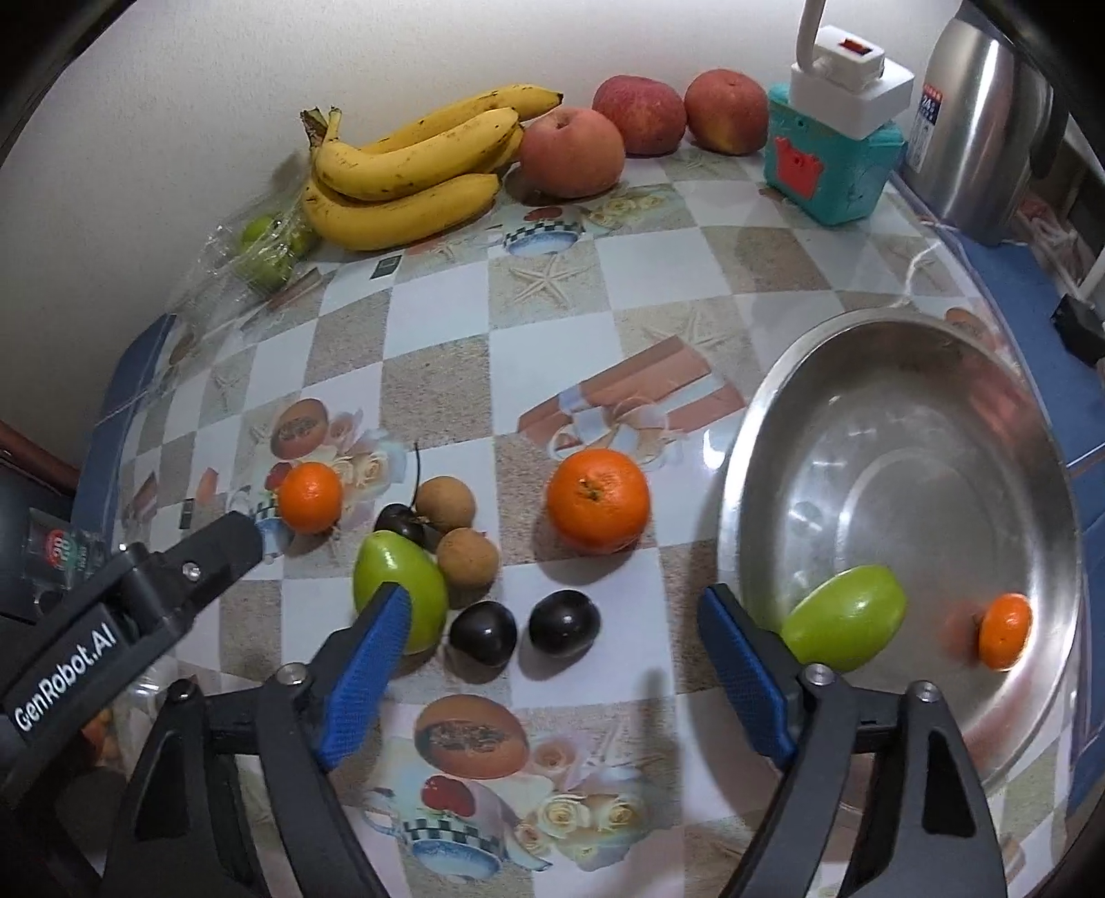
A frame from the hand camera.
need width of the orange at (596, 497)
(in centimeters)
3.7

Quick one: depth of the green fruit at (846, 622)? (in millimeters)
113

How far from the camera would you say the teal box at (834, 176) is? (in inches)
6.6

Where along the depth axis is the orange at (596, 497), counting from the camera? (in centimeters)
14.6

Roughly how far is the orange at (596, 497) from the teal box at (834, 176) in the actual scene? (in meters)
0.250

